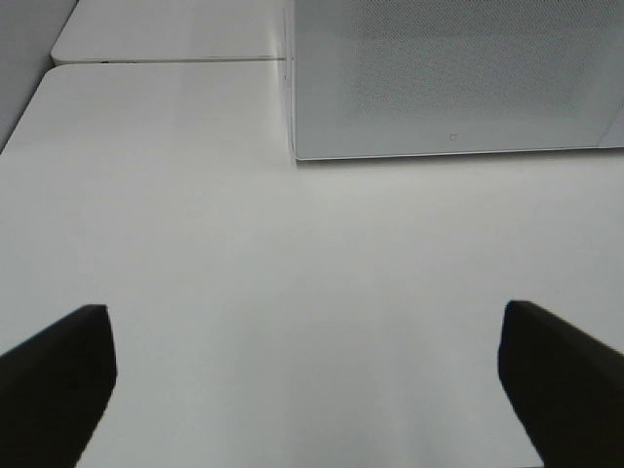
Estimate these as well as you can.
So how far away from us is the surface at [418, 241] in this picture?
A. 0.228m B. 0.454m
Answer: B.
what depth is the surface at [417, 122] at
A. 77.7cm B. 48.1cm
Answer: B.
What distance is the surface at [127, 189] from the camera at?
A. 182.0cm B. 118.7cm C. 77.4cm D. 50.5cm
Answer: D.
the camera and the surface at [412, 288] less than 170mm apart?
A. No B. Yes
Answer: A.
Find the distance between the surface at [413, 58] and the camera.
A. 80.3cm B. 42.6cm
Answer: B.
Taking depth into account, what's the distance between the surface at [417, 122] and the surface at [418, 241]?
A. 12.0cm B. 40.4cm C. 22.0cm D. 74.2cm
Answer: A.
